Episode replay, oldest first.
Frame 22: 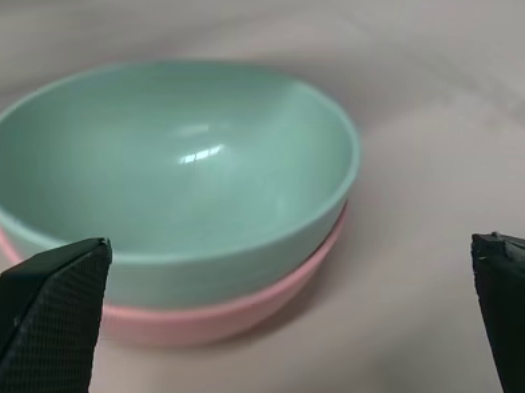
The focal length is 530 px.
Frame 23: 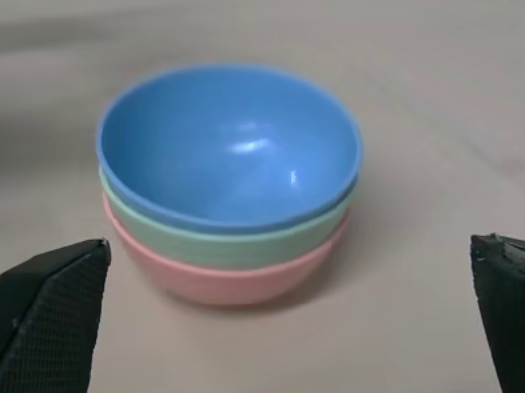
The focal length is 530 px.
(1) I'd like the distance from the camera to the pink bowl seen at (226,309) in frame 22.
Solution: 16.5 centimeters or so.
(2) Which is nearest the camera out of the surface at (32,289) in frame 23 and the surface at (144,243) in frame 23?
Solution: It's the surface at (32,289) in frame 23.
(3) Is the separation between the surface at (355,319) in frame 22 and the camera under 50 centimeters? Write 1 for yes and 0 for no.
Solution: 1
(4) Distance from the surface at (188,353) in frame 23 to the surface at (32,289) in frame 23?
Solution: About 19.8 centimeters, straight-line.
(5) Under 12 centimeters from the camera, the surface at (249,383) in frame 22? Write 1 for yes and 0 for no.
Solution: 0
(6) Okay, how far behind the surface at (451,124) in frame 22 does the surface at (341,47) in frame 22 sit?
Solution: It's 5.6 centimeters farther away.
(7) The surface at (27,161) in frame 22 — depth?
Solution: Close to 20.0 centimeters.
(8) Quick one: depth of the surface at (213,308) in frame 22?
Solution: 16.4 centimeters or so.
